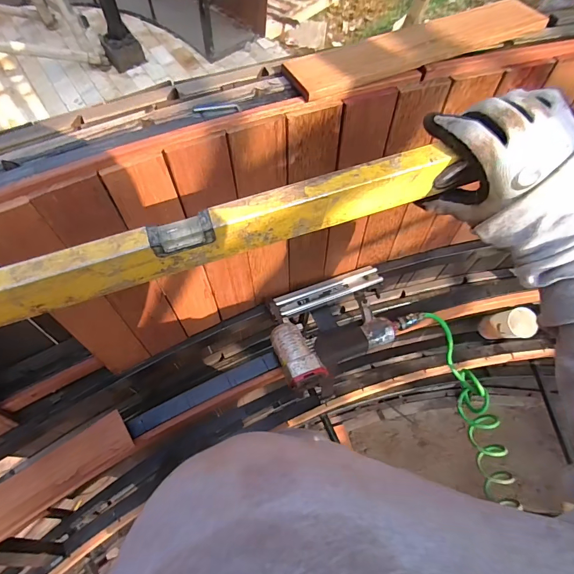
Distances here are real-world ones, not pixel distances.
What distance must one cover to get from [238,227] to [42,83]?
2447mm

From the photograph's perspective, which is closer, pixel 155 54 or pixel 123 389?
pixel 123 389

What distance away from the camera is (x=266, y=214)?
28.6cm

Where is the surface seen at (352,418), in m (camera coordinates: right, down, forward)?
(0.229, 0.467, 1.310)

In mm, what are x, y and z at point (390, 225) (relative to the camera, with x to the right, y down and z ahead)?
(171, -101, 624)

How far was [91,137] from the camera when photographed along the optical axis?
0.370 meters

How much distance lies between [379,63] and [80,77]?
89.19 inches

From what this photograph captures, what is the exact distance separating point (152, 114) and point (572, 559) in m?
0.489

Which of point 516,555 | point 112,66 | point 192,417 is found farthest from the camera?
point 112,66

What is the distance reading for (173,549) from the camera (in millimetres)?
240

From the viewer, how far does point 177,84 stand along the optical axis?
41.1 centimetres

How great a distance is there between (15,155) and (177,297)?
25.5cm

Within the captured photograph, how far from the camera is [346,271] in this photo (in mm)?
679

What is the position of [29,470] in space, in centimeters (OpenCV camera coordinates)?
(-36.2, 25.8, 49.0)

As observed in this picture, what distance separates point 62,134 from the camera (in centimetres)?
36.8

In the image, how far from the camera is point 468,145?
29.5 cm

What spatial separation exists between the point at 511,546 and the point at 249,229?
0.874 feet

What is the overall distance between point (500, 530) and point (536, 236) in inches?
8.47

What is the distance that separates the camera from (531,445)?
1.259 metres

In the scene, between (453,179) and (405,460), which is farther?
(405,460)

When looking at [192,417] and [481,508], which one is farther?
[192,417]

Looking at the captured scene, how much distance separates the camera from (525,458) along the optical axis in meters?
1.282

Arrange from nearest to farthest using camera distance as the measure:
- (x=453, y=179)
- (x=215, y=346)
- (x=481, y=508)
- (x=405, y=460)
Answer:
(x=481, y=508) → (x=453, y=179) → (x=215, y=346) → (x=405, y=460)
